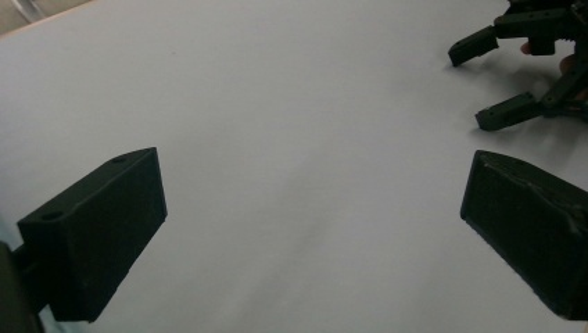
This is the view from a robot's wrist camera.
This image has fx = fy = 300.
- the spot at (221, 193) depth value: 0.214m
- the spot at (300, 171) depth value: 0.228m
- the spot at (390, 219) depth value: 0.211m
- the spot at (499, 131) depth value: 0.263m
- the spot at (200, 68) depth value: 0.282m
